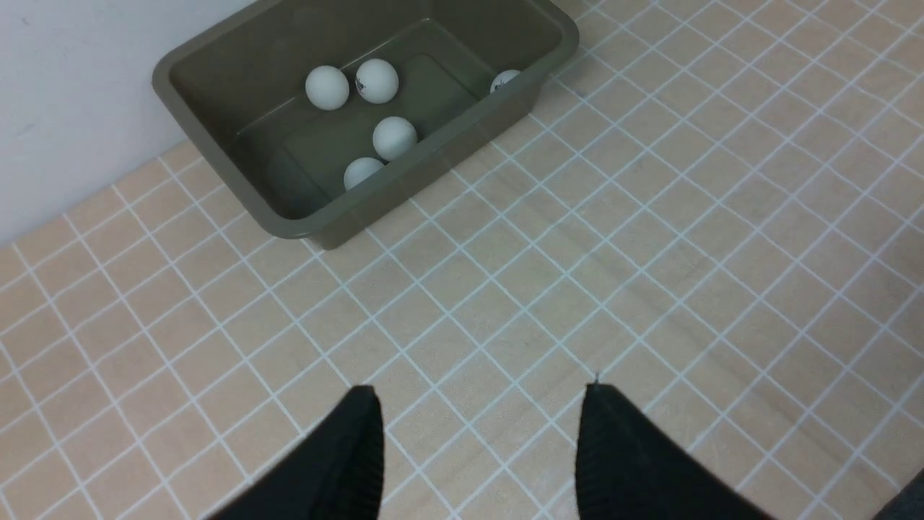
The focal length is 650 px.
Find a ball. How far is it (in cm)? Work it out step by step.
Position in the image: (325, 84)
Opposite edges: (311, 72), (343, 104)
Apparent size = sqrt((343 - 311)^2 + (104 - 72)^2) = 45 px
True size ≈ 4.0 cm
Depth = focal length * true size / apparent size = 650 * 4.0 / 45 = 57.8 cm
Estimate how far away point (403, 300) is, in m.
0.532
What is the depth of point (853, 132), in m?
0.587
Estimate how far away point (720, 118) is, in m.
0.602
